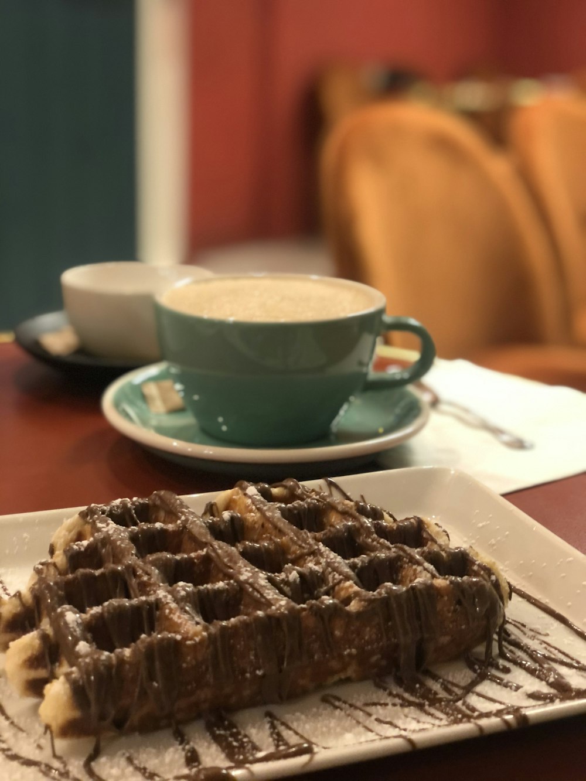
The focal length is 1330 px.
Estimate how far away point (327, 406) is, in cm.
63.3
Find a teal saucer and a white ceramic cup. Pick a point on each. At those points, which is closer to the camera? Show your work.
Teal saucer: pixel (310, 457), depth ~ 59.6 cm
White ceramic cup: pixel (121, 304), depth ~ 73.0 cm
Compare the depths: 59.6 < 73.0
Answer: teal saucer
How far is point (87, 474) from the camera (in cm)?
61.9
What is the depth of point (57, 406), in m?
0.703
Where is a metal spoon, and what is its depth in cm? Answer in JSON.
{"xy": [473, 418], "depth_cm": 69.6}
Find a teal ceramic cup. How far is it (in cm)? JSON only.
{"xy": [278, 354], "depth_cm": 61.1}
